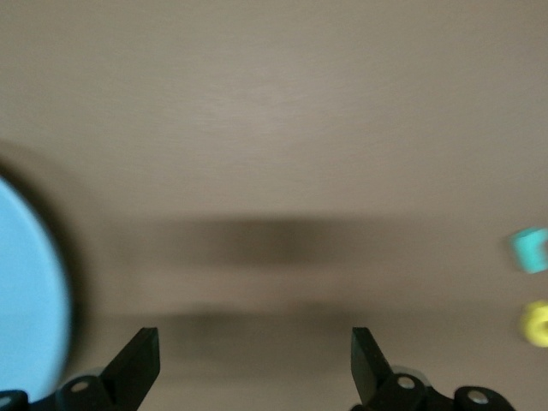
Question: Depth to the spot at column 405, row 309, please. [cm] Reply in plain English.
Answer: The distance from the camera to the spot at column 405, row 309 is 21.3 cm.

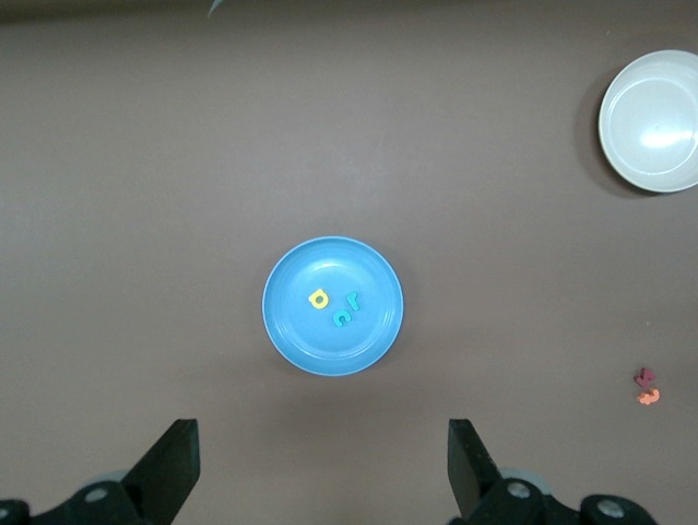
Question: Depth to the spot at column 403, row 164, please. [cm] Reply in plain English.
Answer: The distance from the camera to the spot at column 403, row 164 is 61.5 cm.

